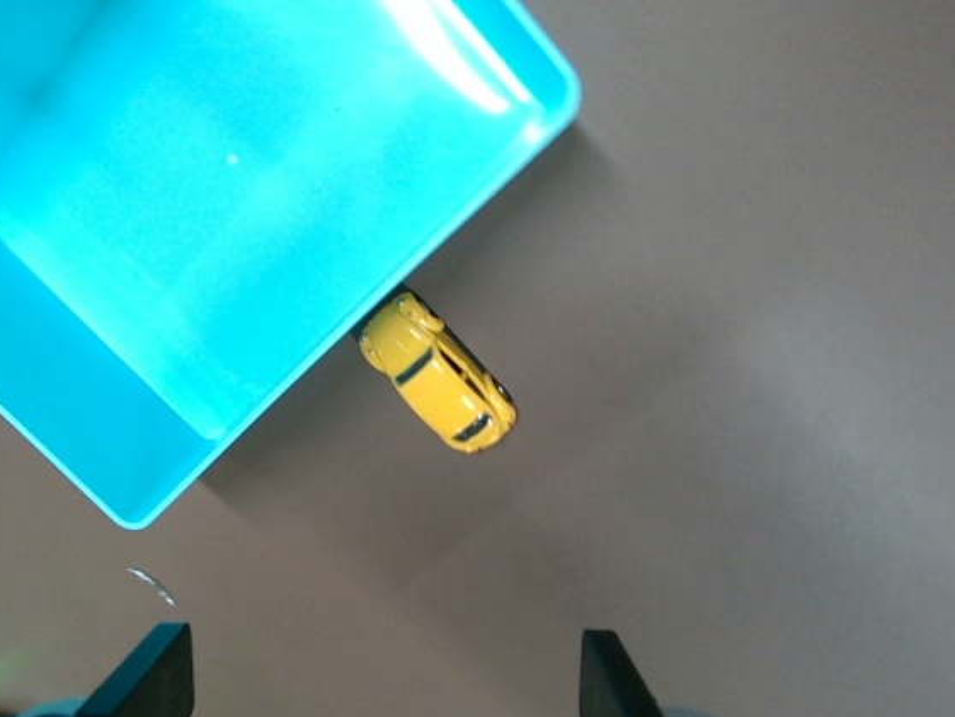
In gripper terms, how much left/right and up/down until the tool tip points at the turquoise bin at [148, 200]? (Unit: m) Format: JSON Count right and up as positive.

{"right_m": -0.161, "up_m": 0.172}

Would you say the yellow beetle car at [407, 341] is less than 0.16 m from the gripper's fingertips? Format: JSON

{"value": false}

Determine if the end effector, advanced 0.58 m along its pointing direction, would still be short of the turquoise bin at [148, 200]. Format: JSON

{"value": false}

